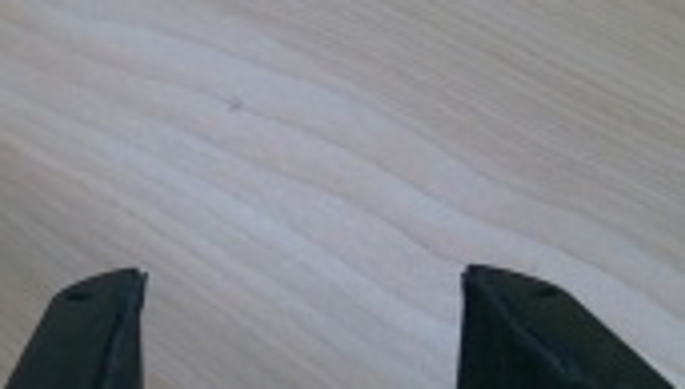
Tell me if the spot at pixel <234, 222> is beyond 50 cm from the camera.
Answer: No.
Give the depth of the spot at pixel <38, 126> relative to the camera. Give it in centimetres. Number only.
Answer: 24.2
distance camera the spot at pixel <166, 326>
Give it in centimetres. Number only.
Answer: 21.5
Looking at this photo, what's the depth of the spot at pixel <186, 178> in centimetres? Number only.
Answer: 23.6
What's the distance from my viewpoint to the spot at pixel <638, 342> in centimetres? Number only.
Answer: 22.0
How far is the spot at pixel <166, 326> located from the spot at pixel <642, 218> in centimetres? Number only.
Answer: 12.7
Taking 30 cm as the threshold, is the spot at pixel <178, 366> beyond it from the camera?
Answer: No.
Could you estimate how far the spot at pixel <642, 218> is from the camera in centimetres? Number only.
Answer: 23.8
